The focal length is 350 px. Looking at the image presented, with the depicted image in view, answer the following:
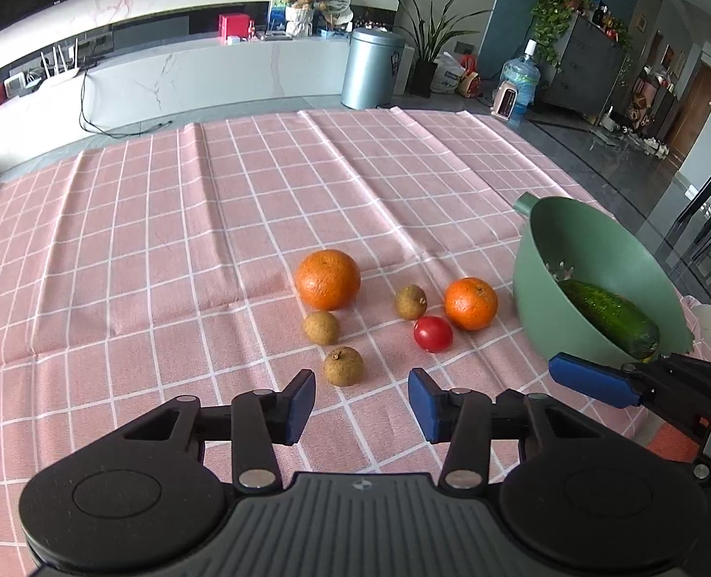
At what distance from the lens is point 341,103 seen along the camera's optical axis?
62.07 inches

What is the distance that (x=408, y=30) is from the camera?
5.514ft

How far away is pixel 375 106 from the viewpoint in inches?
59.97

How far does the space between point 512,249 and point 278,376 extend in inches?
10.89

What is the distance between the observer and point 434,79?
73.19 inches

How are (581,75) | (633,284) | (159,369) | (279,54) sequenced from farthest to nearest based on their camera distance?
(581,75) → (279,54) → (633,284) → (159,369)

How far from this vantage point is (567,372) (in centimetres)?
15.7

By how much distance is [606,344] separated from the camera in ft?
0.614

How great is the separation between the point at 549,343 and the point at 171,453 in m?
0.255

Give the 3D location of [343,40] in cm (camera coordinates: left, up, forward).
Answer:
(6.2, 122.4, 141.8)

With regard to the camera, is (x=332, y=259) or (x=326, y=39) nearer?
(x=332, y=259)

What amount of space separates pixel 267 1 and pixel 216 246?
177.3cm

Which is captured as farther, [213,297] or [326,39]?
[326,39]

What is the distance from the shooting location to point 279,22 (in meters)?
1.361

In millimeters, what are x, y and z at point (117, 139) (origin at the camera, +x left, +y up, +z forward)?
(1021, 640, 1144)

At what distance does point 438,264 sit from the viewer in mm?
314

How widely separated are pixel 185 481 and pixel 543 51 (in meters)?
2.995

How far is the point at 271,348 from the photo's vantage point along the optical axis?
9.40 inches

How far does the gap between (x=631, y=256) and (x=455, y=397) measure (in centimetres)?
33.8

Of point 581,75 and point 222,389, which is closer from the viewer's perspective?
point 222,389

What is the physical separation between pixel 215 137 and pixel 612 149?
3320mm

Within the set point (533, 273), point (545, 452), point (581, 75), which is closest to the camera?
point (545, 452)

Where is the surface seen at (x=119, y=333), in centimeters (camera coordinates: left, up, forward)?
(17.9, -3.4, 22.2)
